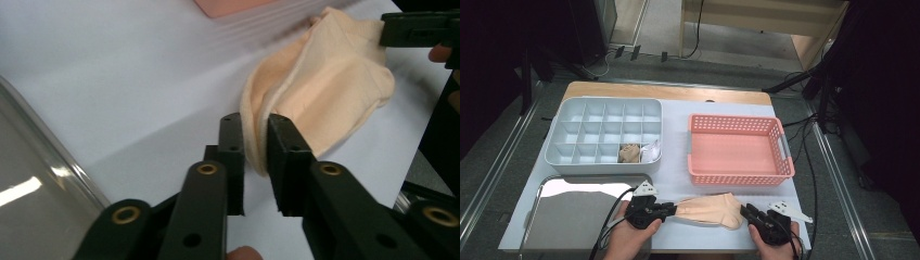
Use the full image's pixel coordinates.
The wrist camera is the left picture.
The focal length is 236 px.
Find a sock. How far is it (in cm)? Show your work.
Pixel: (319, 97)
Opposite edges: (280, 49), (350, 134)
Apparent size = sqrt((350 - 280)**2 + (134 - 49)**2) = 110 px
True size ~ 7.6 cm
Depth = focal length * true size / apparent size = 236 * 7.6 / 110 = 16.3 cm
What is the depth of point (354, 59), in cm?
18.8
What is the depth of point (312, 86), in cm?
16.3
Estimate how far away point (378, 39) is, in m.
0.206
